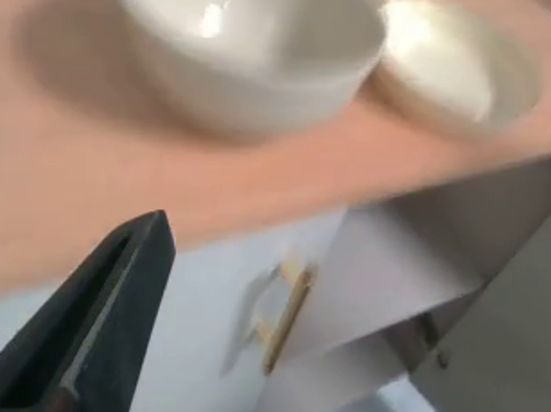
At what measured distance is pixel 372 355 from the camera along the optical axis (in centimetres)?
99.9

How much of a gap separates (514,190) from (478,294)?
17.2 cm

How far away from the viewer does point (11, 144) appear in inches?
11.65

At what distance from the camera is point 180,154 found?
0.318 meters

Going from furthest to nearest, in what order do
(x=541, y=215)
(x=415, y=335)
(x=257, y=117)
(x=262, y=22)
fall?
(x=415, y=335), (x=541, y=215), (x=262, y=22), (x=257, y=117)

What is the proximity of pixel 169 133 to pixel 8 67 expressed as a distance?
92 mm

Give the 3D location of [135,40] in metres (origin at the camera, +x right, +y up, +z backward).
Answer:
(-0.067, 0.081, -0.305)

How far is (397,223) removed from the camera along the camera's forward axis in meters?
0.850

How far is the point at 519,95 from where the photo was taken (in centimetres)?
43.3

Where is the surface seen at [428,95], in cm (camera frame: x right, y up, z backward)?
(10.2, 7.3, -38.6)

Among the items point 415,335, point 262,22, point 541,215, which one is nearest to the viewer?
point 262,22

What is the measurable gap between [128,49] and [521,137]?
273 millimetres

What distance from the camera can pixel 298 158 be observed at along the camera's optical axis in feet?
1.110

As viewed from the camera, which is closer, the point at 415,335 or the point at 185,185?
the point at 185,185

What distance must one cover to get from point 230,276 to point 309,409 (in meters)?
0.599

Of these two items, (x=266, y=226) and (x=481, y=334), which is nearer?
(x=266, y=226)

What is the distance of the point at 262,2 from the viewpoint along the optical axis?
0.378 m

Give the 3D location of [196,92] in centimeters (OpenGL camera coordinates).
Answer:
(-3.7, 5.4, -29.3)

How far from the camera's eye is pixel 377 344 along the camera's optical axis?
101.1 cm

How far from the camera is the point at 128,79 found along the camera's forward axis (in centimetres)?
35.2

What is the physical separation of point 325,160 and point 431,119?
97 mm

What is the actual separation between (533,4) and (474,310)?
0.418m

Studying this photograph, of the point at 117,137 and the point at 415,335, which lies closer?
the point at 117,137
